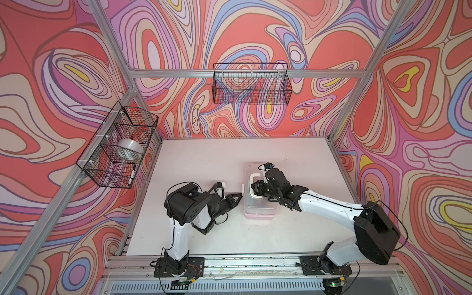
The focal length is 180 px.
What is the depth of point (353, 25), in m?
0.791
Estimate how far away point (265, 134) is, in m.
1.268
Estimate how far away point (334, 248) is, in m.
0.625
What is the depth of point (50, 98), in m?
0.542
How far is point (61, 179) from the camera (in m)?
0.585
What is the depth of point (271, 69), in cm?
94.1
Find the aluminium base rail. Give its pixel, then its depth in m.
(230, 273), 0.736 m
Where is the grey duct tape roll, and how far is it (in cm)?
(133, 145), 75.1 cm
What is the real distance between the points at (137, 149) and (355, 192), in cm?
114.7
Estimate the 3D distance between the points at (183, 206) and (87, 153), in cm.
44.0
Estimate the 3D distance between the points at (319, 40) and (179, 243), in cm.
104.2
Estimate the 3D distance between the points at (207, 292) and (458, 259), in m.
0.826
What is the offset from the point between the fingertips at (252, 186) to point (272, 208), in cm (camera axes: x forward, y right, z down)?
-6.2, 8.2, 8.9
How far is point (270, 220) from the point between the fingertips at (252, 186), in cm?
18.9
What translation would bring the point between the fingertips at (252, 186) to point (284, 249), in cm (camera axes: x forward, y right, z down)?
-6.6, 13.4, 26.8
